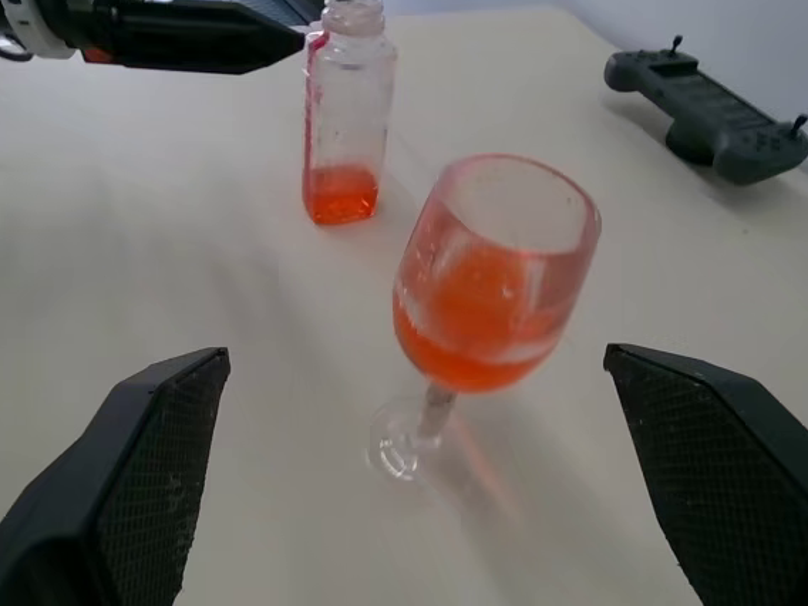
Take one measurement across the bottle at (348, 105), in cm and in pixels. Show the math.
Real size ~ 5.7 cm
Edges: (304, 104), (390, 107)
Size in pixels = sqrt((390 - 304)**2 + (107 - 104)**2) = 86 px
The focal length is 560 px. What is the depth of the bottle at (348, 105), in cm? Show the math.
Depth = focal length * real size / size in pixels = 560 * 5.7 / 86 = 37.1 cm
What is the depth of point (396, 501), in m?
0.30
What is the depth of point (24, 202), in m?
0.42
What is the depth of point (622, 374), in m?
0.10
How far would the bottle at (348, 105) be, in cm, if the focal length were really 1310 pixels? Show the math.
Depth = focal length * real size / size in pixels = 1310 * 5.7 / 86 = 86.8 cm
